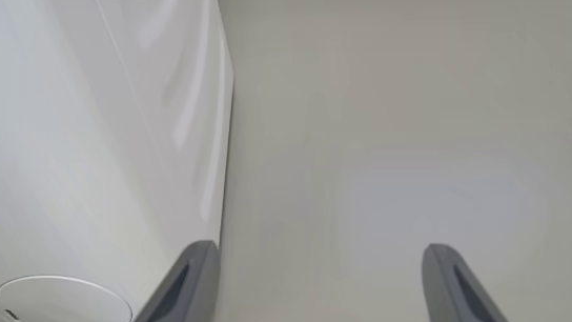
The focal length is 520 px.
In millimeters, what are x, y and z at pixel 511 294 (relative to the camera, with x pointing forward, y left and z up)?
(453, -200, -119)

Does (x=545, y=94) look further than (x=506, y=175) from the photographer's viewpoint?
Yes

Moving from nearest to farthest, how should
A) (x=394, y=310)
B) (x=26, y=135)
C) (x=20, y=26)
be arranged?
1. (x=20, y=26)
2. (x=26, y=135)
3. (x=394, y=310)

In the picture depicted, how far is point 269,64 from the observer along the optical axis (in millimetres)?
757

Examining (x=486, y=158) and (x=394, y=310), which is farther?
(x=486, y=158)

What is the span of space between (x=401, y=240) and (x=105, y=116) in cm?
32.9

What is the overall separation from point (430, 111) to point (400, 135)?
59 mm

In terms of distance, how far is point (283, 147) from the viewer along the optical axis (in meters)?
0.626

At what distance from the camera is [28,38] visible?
9.34 inches

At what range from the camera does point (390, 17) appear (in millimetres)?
811

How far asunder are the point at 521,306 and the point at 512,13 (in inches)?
20.03

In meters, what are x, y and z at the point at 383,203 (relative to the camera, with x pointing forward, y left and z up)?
(0.548, -0.103, -0.045)

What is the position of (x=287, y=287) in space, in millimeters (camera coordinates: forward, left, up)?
(488, -1, -120)

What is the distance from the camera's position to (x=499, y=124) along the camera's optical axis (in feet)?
2.009

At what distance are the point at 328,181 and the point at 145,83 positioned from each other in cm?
28.5

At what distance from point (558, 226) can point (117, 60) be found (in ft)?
1.415

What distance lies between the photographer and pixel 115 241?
34.8cm

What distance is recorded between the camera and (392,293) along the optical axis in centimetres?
47.1

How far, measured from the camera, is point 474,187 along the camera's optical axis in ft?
1.793

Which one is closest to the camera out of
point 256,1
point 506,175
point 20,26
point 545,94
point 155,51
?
point 20,26

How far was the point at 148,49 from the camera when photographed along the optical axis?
358 mm

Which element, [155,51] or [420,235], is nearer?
[155,51]

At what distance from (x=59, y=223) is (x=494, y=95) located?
0.530 metres
